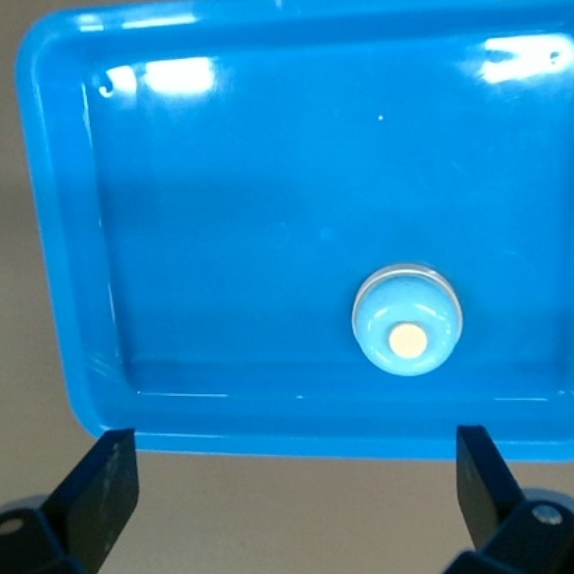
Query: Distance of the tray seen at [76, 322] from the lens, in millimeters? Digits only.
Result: 330
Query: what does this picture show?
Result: it's a view of a shiny blue tray on a brownish-grey surface, holding one round light blue item with a pale knob, and two black gripper fingers poke in from below.
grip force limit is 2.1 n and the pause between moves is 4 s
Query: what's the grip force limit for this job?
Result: the grip force limit is 2.1 n.
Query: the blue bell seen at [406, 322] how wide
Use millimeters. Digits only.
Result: 62
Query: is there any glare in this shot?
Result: yes, bright reflections near the top
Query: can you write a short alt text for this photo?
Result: a light blue, bell-like round object with a pale button on top sits in a bright blue tray, with dark gripper fingers at the bottom edge.
